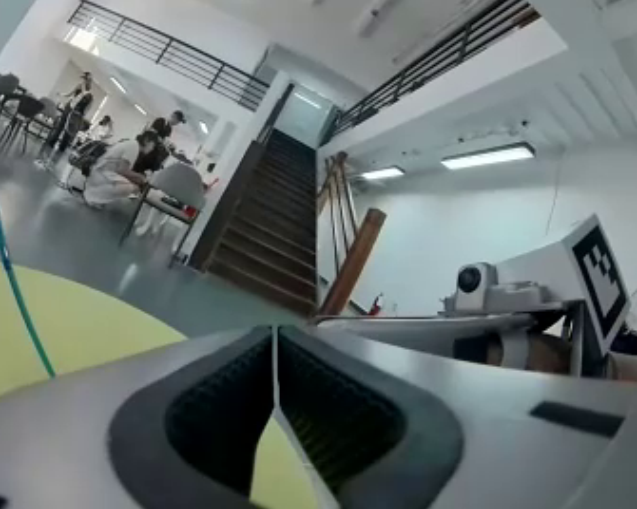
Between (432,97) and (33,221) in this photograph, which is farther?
(432,97)

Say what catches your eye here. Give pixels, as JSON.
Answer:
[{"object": "stick", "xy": [14, 285]}]

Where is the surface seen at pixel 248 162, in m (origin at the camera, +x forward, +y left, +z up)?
(2.432, 0.626, 0.821)

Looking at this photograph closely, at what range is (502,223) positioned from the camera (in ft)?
9.54

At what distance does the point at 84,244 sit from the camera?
5.500ft

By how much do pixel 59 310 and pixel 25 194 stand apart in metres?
2.46

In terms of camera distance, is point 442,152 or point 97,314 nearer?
point 97,314

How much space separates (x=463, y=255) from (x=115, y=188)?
3.75 m

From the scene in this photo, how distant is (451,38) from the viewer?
2749 millimetres

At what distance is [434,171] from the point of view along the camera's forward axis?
166.40 inches

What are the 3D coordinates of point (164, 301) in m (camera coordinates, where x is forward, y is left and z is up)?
(1.717, 0.973, -0.334)

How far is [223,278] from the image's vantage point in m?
2.61

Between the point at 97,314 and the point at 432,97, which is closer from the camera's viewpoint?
the point at 97,314

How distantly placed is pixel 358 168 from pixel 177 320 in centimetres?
425.8

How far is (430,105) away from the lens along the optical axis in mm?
2526

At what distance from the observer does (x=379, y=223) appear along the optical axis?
284.4 cm

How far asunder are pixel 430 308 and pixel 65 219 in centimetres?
380.9

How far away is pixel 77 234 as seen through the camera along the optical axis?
171.8cm
